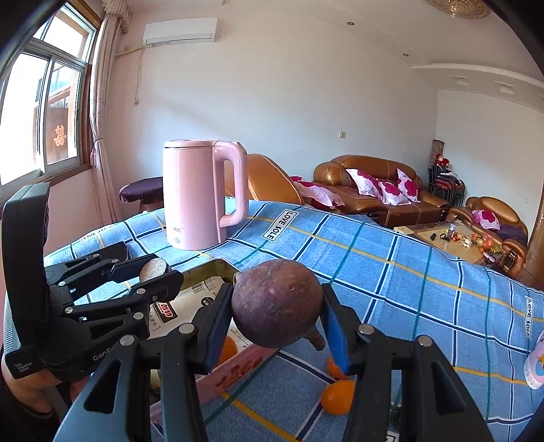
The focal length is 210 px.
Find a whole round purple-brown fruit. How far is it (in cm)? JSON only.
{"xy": [276, 303], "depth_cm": 8.5}
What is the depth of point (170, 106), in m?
1.682
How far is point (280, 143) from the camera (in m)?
2.269
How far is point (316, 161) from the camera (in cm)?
250.2
